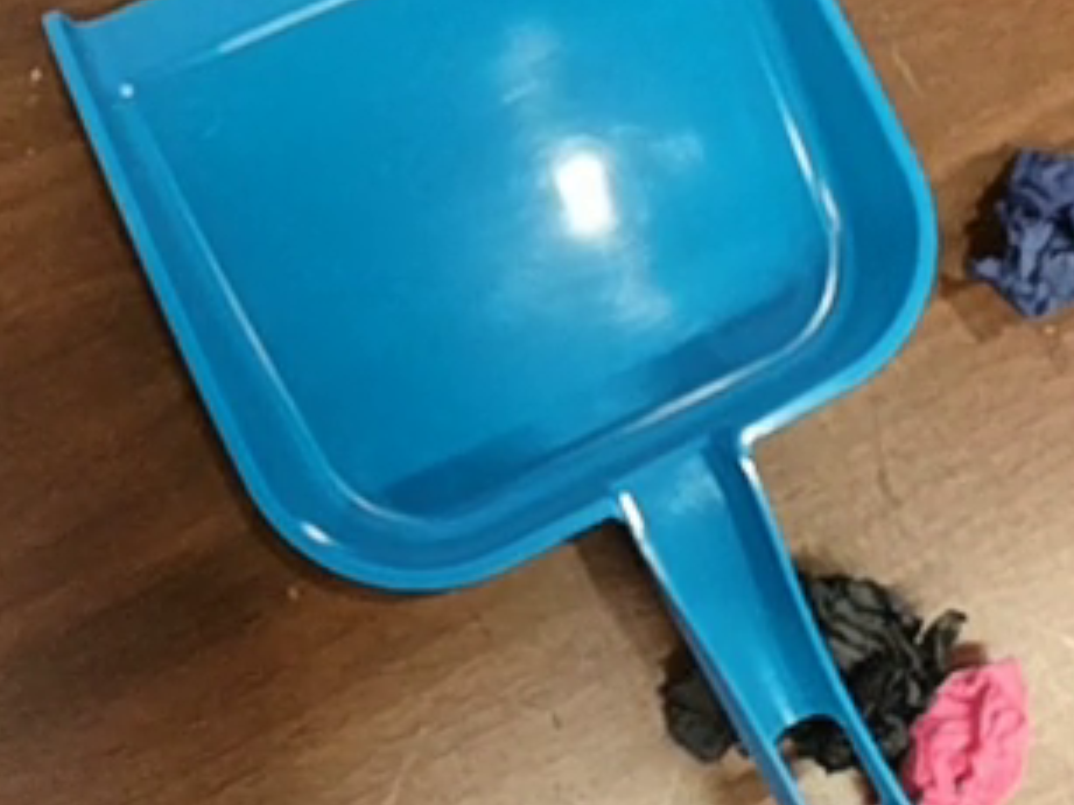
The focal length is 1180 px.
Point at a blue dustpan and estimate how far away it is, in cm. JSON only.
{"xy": [516, 187], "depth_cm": 19.5}
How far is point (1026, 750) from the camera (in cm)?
19.4
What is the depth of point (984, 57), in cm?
21.8
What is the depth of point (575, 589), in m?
0.190
